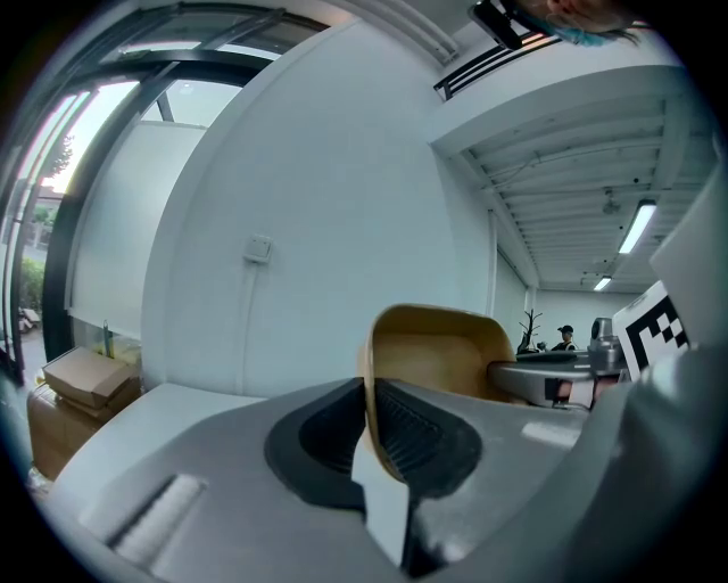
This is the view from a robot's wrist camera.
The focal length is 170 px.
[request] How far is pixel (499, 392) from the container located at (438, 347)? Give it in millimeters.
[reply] ~93 millimeters
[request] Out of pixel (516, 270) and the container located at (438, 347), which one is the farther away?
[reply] pixel (516, 270)
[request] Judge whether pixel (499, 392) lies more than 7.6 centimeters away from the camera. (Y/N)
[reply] Y
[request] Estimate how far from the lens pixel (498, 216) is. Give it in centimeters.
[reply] ~164.2 centimeters
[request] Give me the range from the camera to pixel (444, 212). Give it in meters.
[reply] ~1.059 meters
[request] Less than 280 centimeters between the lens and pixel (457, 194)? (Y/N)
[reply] Y
